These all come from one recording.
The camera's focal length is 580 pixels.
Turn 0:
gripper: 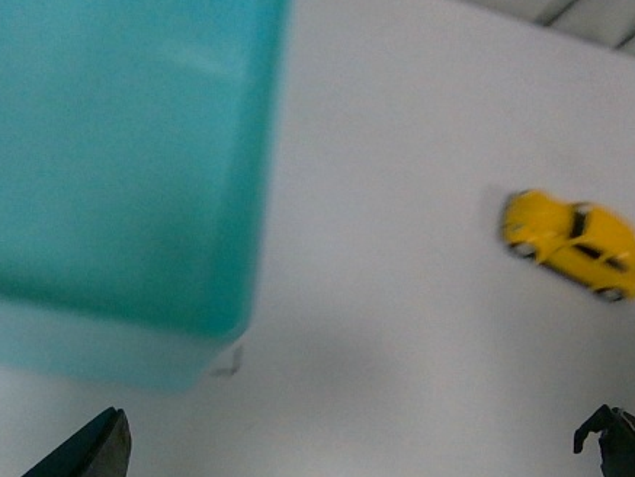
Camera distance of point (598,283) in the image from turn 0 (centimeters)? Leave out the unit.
39.6
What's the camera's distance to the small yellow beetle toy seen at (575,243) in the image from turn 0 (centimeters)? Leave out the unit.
37.9
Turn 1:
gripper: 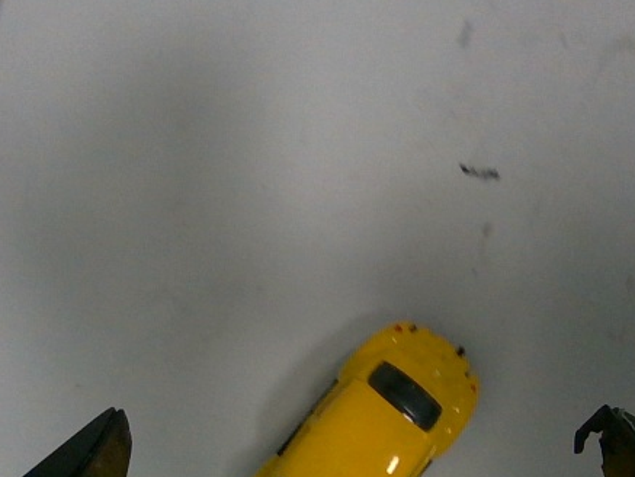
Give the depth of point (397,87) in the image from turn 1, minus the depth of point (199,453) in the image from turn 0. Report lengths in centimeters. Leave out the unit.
-4.7
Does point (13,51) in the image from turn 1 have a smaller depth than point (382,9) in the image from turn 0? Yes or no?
yes
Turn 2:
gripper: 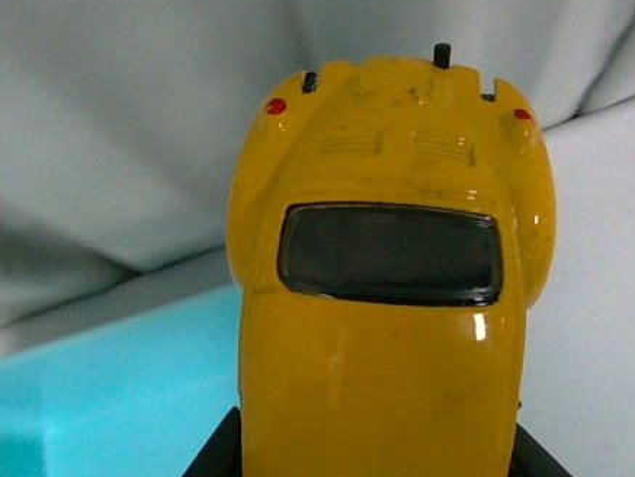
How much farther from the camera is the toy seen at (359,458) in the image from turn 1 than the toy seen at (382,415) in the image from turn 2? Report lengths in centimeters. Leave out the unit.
10.6
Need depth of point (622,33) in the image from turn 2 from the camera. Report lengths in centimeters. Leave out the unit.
23.7
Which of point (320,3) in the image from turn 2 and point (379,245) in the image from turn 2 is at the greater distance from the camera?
point (320,3) in the image from turn 2
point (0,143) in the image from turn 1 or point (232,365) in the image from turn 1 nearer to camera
point (232,365) in the image from turn 1
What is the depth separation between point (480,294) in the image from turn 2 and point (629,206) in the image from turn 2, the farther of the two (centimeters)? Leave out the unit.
22.5
